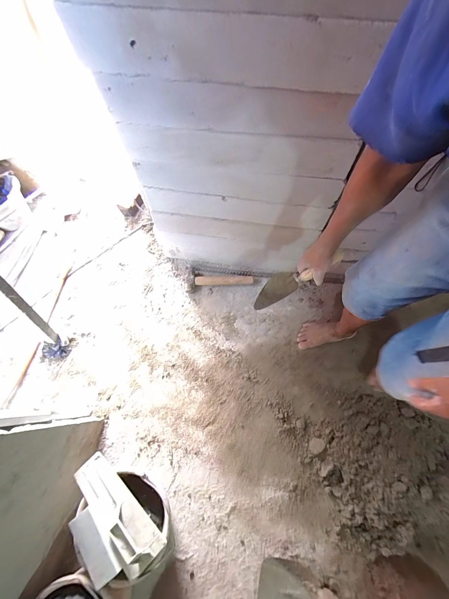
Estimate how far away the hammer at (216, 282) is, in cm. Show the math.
Opposite edges: (187, 283), (253, 276)
True span across the view ≈ 28.1 cm
Span in the image = √((253 − 187)² + (283 − 276)²) = 66 px
Focal length ≈ 260 px
Distance = focal length × true span / span in the image = 260 × 28.1 / 66 = 110.7 cm
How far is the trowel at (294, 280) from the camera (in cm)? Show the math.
Opposite edges: (253, 304), (342, 251)
True span across the view ≈ 30.0 cm
Span in the image = √((342 − 253)² + (304 − 251)²) = 104 px
Distance = focal length × true span / span in the image = 260 × 30.0 / 104 = 75.0 cm
